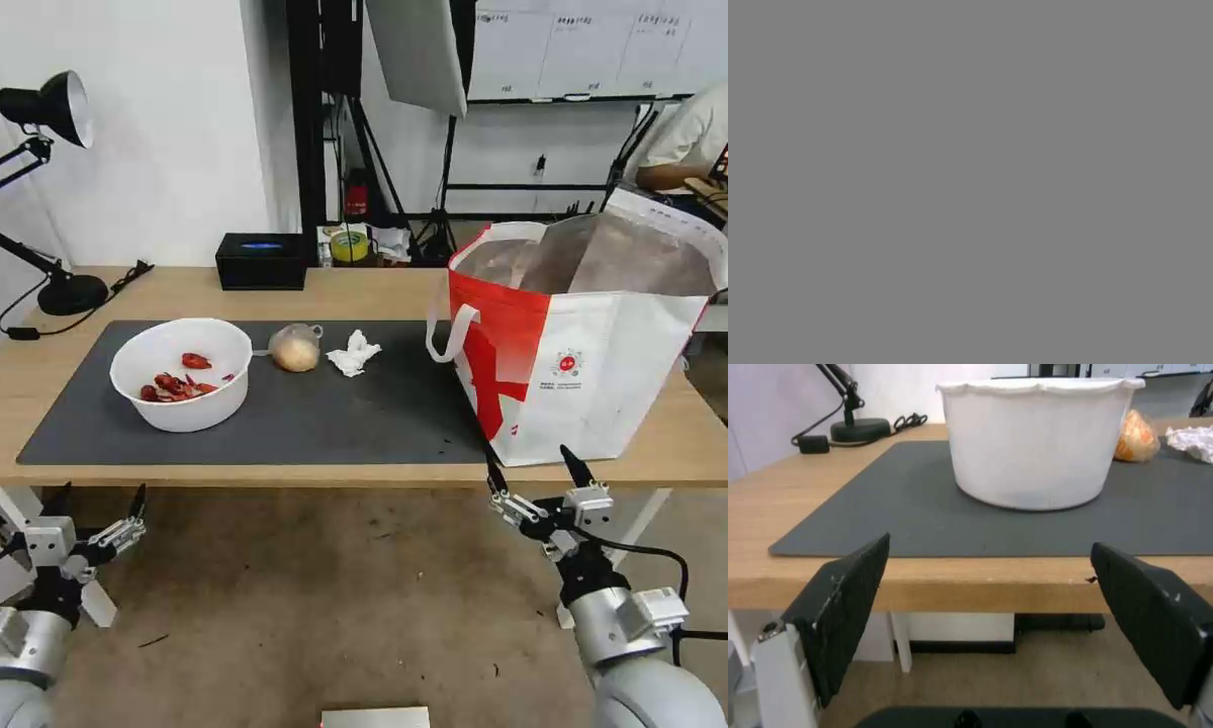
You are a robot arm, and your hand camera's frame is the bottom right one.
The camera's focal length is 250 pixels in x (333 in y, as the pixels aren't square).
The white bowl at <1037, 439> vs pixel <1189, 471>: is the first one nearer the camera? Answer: Yes.
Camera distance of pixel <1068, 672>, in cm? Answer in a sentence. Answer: The distance from the camera to pixel <1068, 672> is 103.2 centimetres.
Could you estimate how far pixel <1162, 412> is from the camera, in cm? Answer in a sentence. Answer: The camera sees pixel <1162, 412> at a depth of 269.3 centimetres.
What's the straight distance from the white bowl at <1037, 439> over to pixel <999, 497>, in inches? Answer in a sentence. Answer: The distance from the white bowl at <1037, 439> to pixel <999, 497> is 2.3 inches.
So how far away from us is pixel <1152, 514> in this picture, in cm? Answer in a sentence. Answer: The range from the camera to pixel <1152, 514> is 24.5 centimetres.
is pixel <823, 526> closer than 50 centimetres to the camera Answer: Yes.
